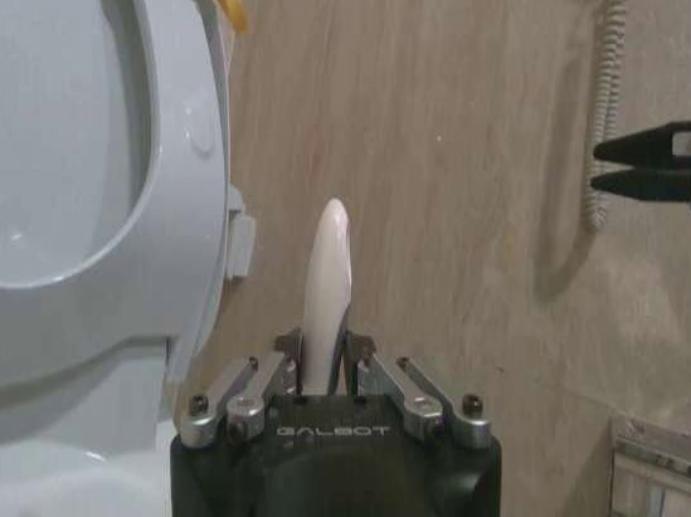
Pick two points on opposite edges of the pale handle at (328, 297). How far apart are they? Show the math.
Actual size ≈ 2.2 cm
Edge pixels: (305, 295), (350, 299)
Size in the image = √((350 - 305)² + (299 - 295)²) = 45 px
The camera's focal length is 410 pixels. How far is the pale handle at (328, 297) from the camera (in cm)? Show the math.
Depth = focal length × actual size / size in the image = 410 × 2.2 / 45 = 20.0 cm
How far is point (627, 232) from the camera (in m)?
0.47
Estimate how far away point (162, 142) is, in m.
0.38
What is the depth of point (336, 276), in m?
0.20
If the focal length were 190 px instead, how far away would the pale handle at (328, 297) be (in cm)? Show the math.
Depth = focal length × actual size / size in the image = 190 × 2.2 / 45 = 9.3 cm
